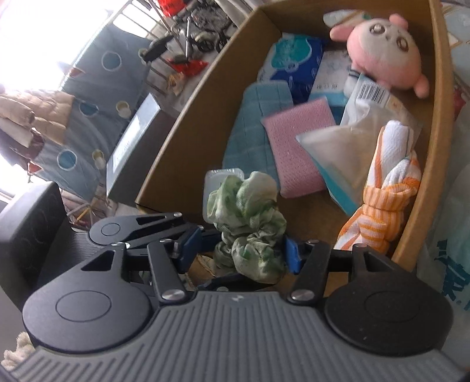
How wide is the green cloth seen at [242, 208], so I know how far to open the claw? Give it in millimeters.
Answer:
42 millimeters.
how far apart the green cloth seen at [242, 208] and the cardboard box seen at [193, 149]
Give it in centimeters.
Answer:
19.4 centimeters.
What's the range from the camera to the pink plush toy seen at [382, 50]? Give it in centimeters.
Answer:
18.2 centimeters.
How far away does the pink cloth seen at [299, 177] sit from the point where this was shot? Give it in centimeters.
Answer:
24.3 centimeters.
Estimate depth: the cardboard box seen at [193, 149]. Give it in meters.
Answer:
0.309 meters.
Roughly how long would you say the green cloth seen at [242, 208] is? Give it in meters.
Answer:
0.064 meters.
